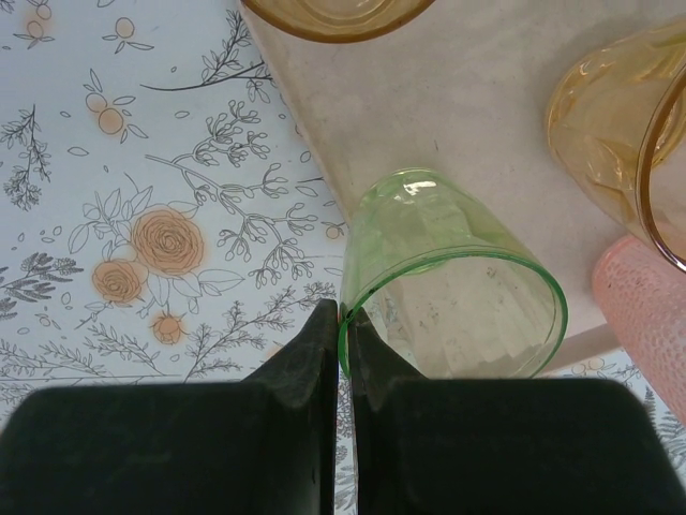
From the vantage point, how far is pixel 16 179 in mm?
214

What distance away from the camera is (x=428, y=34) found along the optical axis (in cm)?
18.1

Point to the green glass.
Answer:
(450, 268)

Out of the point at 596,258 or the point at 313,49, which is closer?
the point at 313,49

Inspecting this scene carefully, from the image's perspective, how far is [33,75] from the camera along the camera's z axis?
0.635 ft

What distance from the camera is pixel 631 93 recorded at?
12.4 cm

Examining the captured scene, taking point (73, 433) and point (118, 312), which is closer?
point (73, 433)

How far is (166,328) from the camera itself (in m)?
0.25

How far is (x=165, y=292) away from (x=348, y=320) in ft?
0.51

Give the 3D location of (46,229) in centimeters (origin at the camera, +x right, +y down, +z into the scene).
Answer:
(-15.8, -1.6, 22.5)

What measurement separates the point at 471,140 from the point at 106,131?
0.18m

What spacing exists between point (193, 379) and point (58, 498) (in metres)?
0.25

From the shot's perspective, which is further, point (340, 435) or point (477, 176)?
point (477, 176)

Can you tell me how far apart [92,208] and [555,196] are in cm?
23.9

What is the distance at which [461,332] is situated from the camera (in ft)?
0.55

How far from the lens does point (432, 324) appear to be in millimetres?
173

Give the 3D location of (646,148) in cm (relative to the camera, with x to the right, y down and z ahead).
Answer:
(8.2, -2.9, 11.1)

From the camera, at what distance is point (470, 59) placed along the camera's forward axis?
18.4cm
